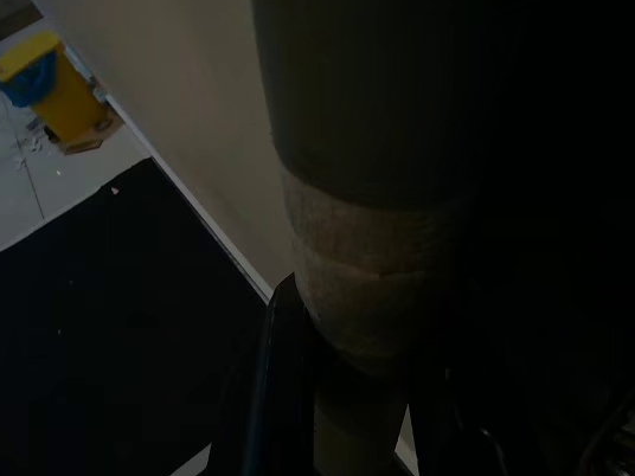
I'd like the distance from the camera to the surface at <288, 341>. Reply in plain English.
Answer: The z-distance from the camera to the surface at <288, 341> is 7.0 cm.
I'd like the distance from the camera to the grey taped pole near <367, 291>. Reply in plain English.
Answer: The z-distance from the camera to the grey taped pole near <367, 291> is 6.5 cm.
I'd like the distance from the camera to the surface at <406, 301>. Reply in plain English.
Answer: The z-distance from the camera to the surface at <406, 301> is 6.8 cm.
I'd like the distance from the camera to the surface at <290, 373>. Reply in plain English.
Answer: The z-distance from the camera to the surface at <290, 373> is 6.6 cm.
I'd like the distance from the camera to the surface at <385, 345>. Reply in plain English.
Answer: The z-distance from the camera to the surface at <385, 345> is 7.4 cm.
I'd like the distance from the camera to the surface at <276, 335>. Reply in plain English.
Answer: The z-distance from the camera to the surface at <276, 335> is 7.2 cm.
